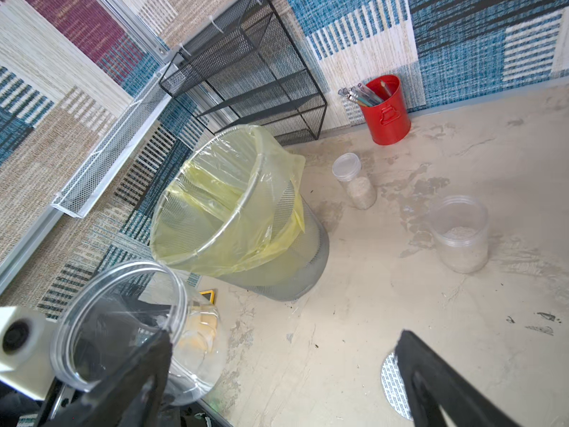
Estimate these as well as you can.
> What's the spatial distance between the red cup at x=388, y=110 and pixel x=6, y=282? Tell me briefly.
The distance is about 84.9 centimetres.
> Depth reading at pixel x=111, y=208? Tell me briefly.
Looks like 64.4 centimetres.
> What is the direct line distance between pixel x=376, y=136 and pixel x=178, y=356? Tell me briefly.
Roughly 57.6 centimetres in a straight line.
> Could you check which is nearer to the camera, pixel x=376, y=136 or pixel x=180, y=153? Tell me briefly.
Pixel x=376, y=136 is nearer the lens.
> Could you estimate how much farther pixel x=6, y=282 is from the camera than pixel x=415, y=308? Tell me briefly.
About 8.3 centimetres further away.
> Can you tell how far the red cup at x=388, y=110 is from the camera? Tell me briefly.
The camera is 51.4 centimetres from the red cup at x=388, y=110.
